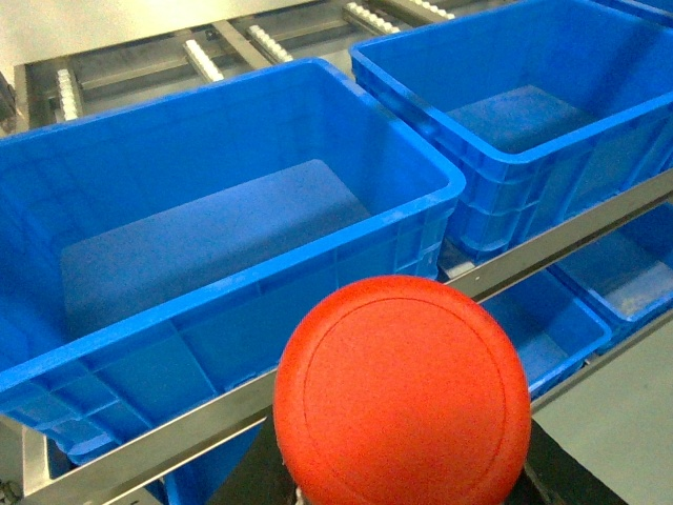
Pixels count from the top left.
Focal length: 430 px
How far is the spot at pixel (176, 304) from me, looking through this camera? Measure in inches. ~12 in
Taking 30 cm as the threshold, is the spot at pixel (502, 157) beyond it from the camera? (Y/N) Y
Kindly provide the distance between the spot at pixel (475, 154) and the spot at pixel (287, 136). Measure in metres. ~0.29 m
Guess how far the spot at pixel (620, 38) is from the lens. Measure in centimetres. ~66 cm
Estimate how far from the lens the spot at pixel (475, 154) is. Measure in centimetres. ~43 cm
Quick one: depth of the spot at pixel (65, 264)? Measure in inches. ~21 in
